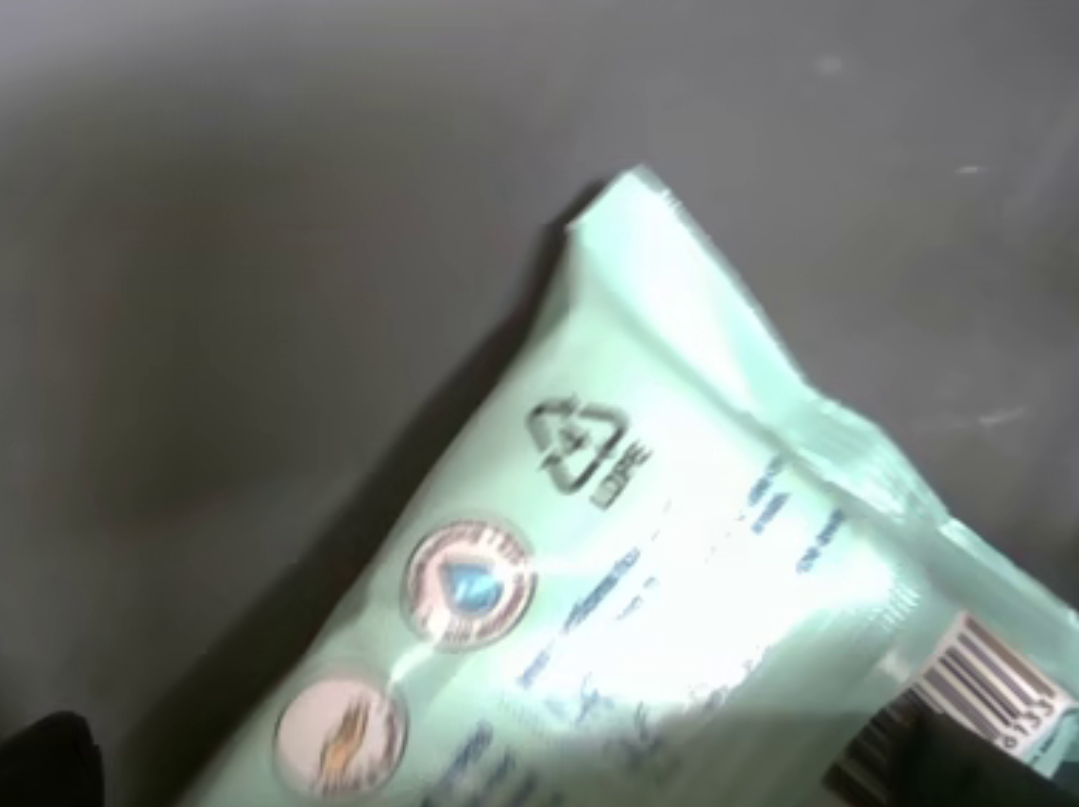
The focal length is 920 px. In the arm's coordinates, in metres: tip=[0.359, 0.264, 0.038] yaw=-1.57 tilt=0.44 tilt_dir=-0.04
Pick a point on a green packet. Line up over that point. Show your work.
Green packet: pixel (678, 576)
Going straight down, the gripper lands at: (472, 766)
Error right in the picture ≈ 0.021 m
Error up in the picture ≈ 0.020 m
Picture right, in the arm's axes = (cos(yaw), sin(yaw)) = (cos(-1.57), sin(-1.57)) = (0.001, -1.000)
Picture up, in the arm's axes = (-sin(yaw), cos(yaw)) = (1.000, 0.001)
Move = error right · picture right + error up · picture up = 0.021 · (0.001, -1.000) + 0.020 · (1.000, 0.001) = (0.020, -0.021) m
Goal = tip + move = (0.359, 0.264) + (0.020, -0.021) = (0.379, 0.243) m
Distance to move = √(0.020² + (-0.021)²) = 0.029 m
Already lined up (within 0.02 m)? 0.029 ≥ 0.02, so no
